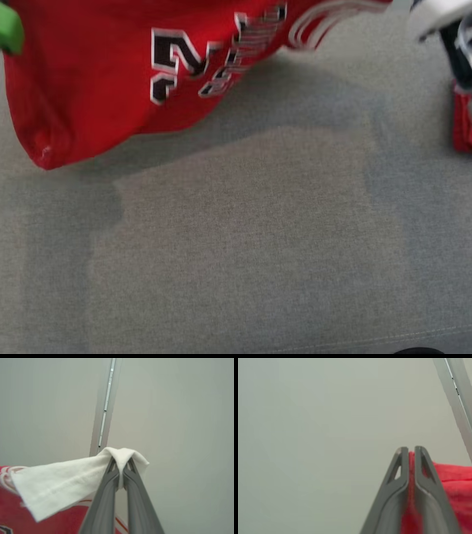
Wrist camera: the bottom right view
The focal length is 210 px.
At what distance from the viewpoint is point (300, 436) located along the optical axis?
59.1 cm

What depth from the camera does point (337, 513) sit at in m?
0.597

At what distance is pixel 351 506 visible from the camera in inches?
23.16

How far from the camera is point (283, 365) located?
1.901ft

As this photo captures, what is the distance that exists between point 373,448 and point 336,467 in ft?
0.371

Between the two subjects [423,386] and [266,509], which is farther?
[266,509]

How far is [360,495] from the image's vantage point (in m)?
0.581

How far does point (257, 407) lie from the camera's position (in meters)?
0.600

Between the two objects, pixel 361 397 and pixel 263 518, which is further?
pixel 263 518

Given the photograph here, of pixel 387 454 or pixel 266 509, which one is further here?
pixel 266 509

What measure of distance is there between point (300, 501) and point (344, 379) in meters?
0.351

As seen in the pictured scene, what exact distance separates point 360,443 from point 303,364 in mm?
252

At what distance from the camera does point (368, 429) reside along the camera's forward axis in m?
0.563

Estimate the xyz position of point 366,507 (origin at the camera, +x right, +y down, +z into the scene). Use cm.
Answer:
(3.4, 17.0, 58.1)

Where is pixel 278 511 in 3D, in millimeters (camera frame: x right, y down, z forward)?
(-203, 178, 619)

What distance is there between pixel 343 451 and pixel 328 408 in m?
0.121

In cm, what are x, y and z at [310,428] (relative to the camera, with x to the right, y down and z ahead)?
(-11.4, -4.7, 58.6)

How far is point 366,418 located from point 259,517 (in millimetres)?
399

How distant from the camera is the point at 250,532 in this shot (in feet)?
2.087

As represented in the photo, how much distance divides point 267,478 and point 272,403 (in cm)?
20.0

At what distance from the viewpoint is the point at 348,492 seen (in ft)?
1.921
